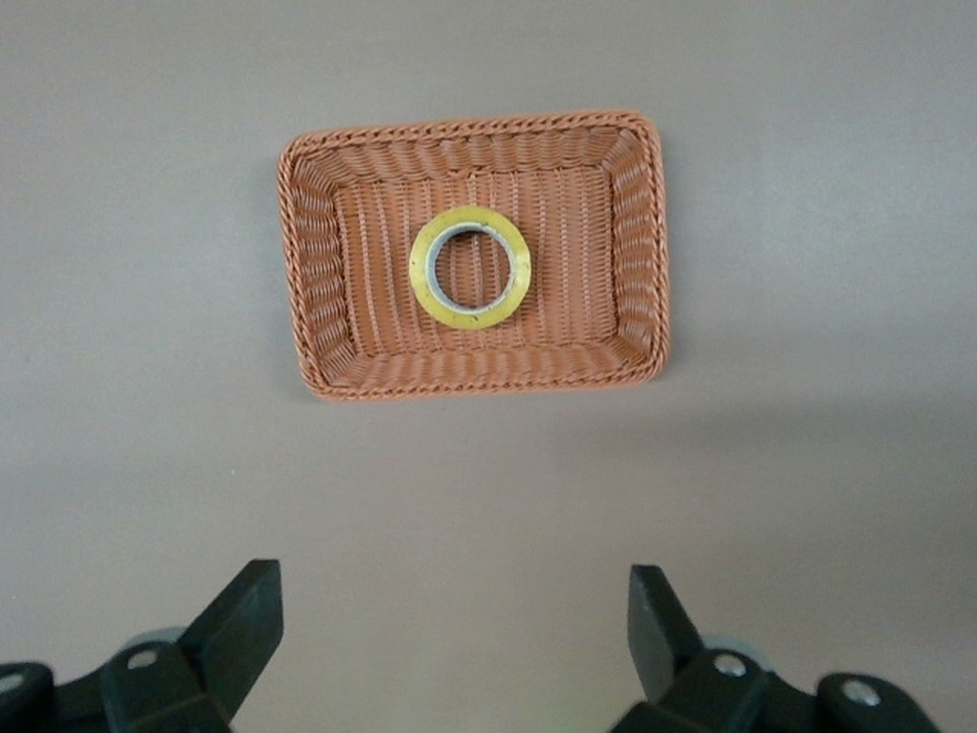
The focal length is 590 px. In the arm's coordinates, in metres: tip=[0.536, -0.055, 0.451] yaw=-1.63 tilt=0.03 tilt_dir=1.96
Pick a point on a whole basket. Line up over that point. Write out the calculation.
Whole basket: pixel (472, 374)
Spot straight below the gripper: (495, 396)
Error right in the image ≈ -0.022 m
Error up in the image ≈ 0.019 m
Image right, in the arm's axes = (cos(yaw), sin(yaw)) = (cos(-1.63), sin(-1.63)) = (-0.059, -0.998)
Image up, in the arm's axes = (-sin(yaw), cos(yaw)) = (0.998, -0.059)
Move = error right × image right + error up × image up = -0.022 × (-0.059, -0.998) + 0.019 × (0.998, -0.059) = (0.020, 0.021) m
Target = tip + move = (0.536, -0.055) + (0.020, 0.021) = (0.556, -0.034) m
Distance to move = √(0.020² + 0.021²) = 0.029 m
Already lined up (within 0.02 m)? 0.029 ≥ 0.02, so no
